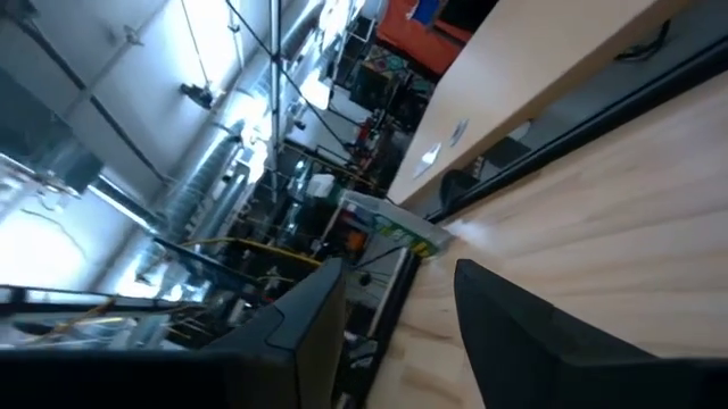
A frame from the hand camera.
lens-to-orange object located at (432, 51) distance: 356.3 cm.
